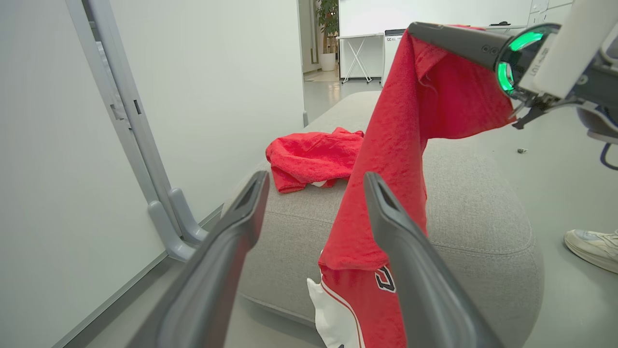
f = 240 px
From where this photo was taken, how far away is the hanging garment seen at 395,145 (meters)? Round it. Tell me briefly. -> The hanging garment seen at 395,145 sits 0.21 m from the camera.
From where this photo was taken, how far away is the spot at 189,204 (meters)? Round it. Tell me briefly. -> The spot at 189,204 sits 0.75 m from the camera.
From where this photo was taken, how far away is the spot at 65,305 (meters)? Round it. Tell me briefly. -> The spot at 65,305 sits 0.47 m from the camera.
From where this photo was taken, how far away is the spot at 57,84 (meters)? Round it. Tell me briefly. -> The spot at 57,84 sits 0.43 m from the camera.
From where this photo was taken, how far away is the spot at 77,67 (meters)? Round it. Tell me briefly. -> The spot at 77,67 sits 0.45 m from the camera.
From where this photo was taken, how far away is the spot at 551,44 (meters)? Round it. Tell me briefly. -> The spot at 551,44 sits 0.13 m from the camera.
